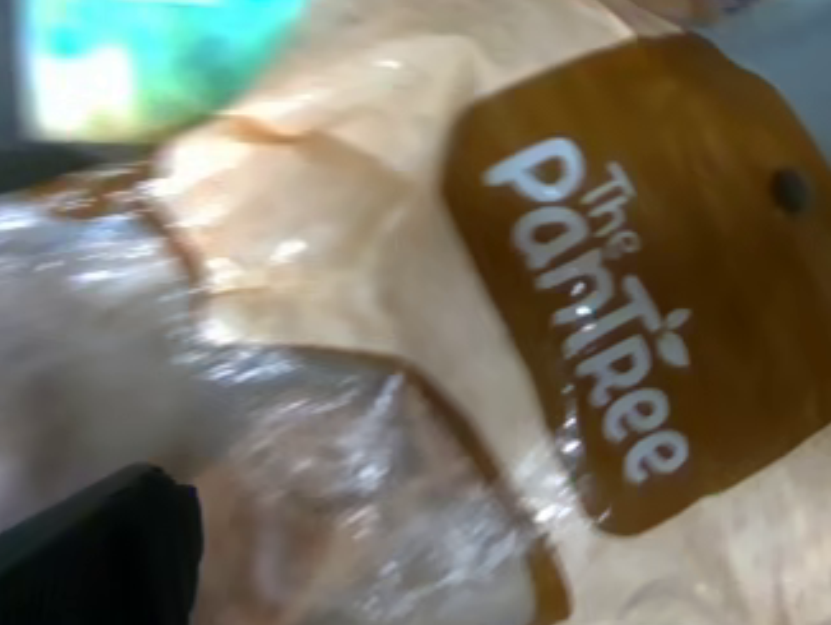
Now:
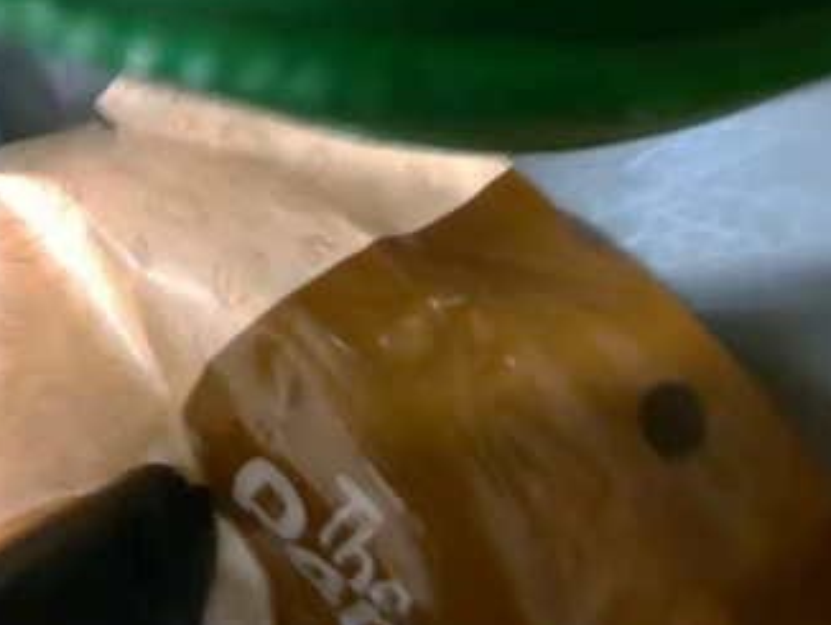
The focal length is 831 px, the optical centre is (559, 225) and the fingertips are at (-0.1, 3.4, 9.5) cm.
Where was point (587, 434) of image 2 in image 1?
[741, 185]
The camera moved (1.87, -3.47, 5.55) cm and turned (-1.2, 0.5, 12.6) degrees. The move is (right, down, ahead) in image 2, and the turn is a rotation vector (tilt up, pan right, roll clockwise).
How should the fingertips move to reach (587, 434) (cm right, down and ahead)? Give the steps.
Match in image 1: (741, 185)
Lens distortion: small
Corrected for the turn = (741, 185) rotated by (1.2, -0.5, -12.6) degrees = (719, 130)
Disparity in y = 130 - 434 = -304 px
Pixels from centre = 130 - 225 = -95 px
Depth = (focal length × move down - pixels from centre × move ahead) / disparity = (831 × (-3.47) - (-95) × 5.55) / (-304) = (-2883.57 - (-527.25)) / (-304) = -2356.32 / (-304) = 7.8 cm
Right of the camera = (x - centre x) × depth / focal length = (587 - 559) × 7.8 / 831 = 0.3 cm
Down from the camera = (y - centre y) × depth / focal length = (434 - 225) × 7.8 / 831 = 2.0 cm
From the fingertips = (right, down, depth) - fingertips = (0.3, 2.0, 7.8) - (-0.1, 3.4, 9.5) = (0.4, -1.4, -1.7) cm
Would the fingertips close on that exact spot? no
